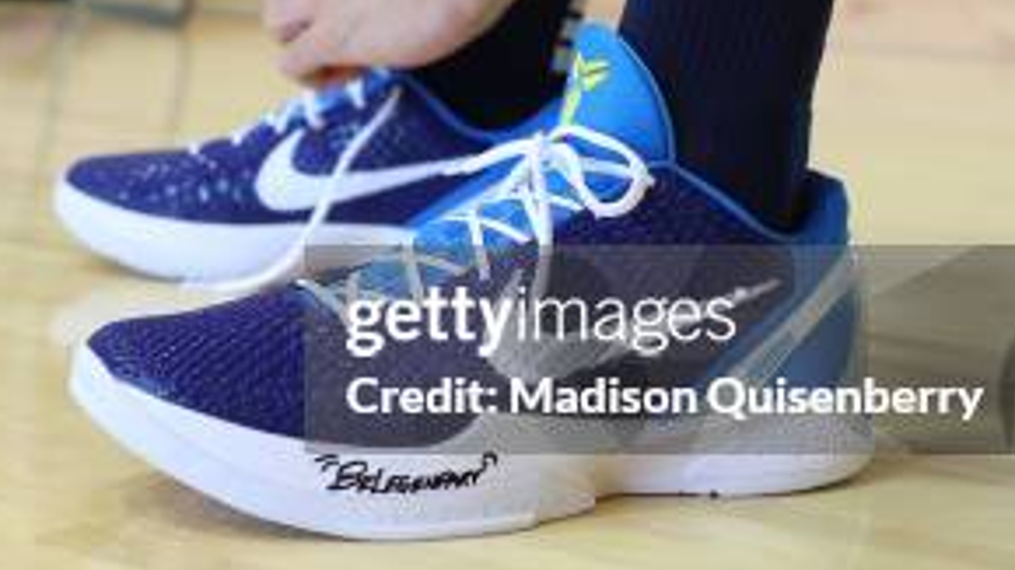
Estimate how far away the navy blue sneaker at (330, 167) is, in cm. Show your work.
Edge pixels: (83, 248), (546, 114)
Physical size across the view ≈ 24.3 cm
Apparent size = √((546 − 83)² + (248 − 114)²) = 482 px
Focal length ≈ 2210 px
Distance from the camera = focal length × physical size ÷ apparent size = 2210 × 24.3 ÷ 482 = 111.4 cm
